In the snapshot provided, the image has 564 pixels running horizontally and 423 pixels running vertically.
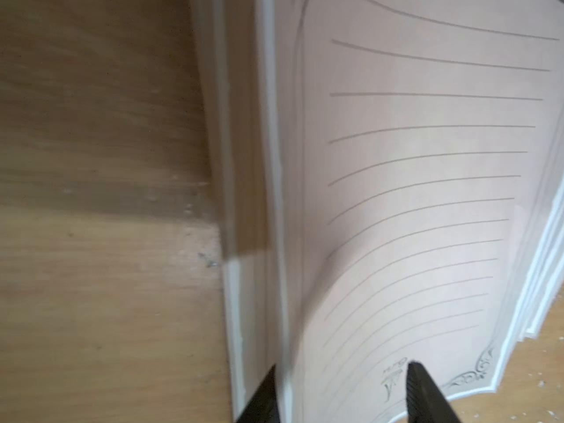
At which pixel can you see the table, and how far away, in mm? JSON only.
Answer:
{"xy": [46, 171], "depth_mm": 111}

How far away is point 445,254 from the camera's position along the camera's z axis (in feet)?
0.459

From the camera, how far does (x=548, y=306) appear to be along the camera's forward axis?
17.4 cm

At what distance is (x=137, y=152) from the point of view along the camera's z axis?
0.112 meters

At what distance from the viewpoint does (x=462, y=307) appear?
0.158m

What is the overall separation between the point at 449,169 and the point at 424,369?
0.079m

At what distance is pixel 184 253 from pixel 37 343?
0.063m

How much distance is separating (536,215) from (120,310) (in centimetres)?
20.7

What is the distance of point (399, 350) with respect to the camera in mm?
163

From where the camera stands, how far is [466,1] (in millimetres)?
94

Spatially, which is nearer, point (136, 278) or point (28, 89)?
point (28, 89)

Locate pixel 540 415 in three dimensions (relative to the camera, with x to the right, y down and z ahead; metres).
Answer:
(0.239, 0.179, 0.234)

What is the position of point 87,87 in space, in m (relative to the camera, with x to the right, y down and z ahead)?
(-0.057, -0.035, 0.103)

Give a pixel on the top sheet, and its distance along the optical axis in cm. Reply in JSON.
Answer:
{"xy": [411, 171], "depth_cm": 11.8}

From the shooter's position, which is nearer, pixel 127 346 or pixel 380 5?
pixel 380 5

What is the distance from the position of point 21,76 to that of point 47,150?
0.020 meters

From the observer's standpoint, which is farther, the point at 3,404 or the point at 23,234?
the point at 3,404

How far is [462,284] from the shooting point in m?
0.151

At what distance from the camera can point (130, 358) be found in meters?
0.144
